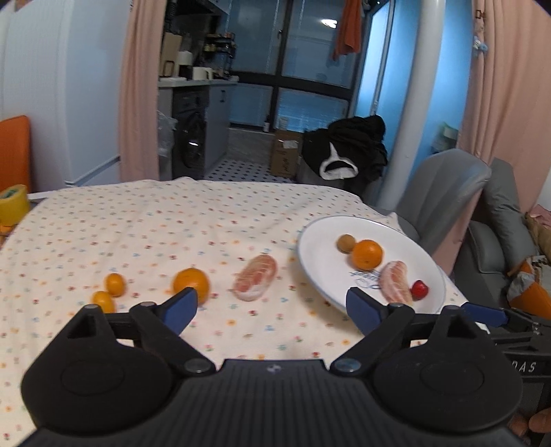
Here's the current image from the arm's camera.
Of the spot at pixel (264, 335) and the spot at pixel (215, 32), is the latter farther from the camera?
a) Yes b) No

a)

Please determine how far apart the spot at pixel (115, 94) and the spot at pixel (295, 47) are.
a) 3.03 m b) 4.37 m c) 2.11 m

c)

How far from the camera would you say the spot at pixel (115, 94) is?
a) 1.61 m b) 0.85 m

b)

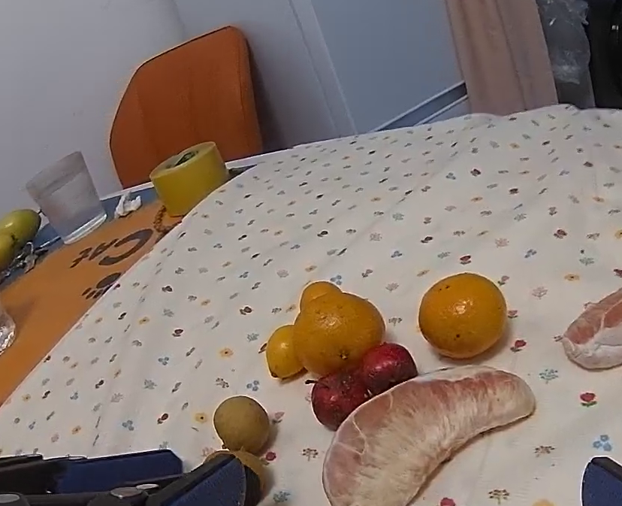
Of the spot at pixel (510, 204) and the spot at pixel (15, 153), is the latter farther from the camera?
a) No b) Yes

b)

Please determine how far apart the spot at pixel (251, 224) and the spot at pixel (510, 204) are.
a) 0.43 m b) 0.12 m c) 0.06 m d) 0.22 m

d)

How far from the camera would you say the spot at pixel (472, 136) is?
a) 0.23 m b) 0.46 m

b)

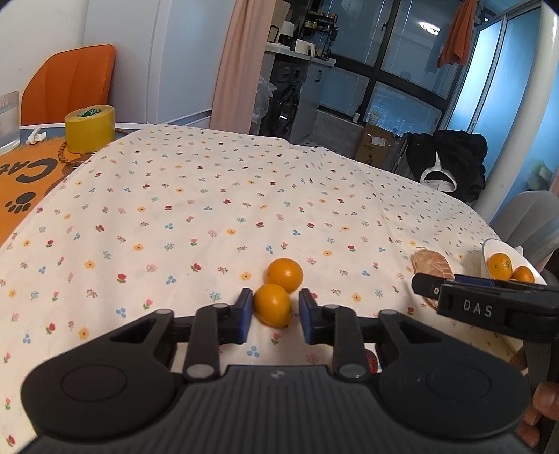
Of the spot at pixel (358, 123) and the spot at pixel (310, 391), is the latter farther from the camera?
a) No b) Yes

a)

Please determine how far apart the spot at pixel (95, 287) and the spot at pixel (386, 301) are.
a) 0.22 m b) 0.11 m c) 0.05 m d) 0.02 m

a)

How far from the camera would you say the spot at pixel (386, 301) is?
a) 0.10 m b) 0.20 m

b)

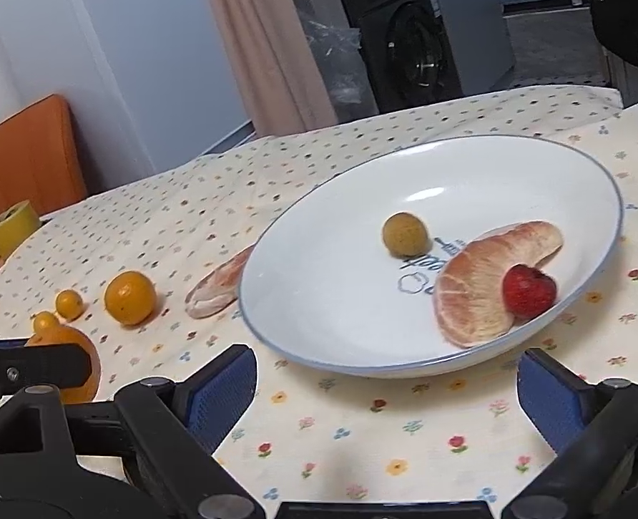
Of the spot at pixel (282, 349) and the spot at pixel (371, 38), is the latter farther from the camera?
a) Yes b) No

a)

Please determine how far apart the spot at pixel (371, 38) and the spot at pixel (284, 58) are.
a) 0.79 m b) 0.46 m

b)

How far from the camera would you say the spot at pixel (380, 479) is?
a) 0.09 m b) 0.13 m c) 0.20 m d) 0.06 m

c)

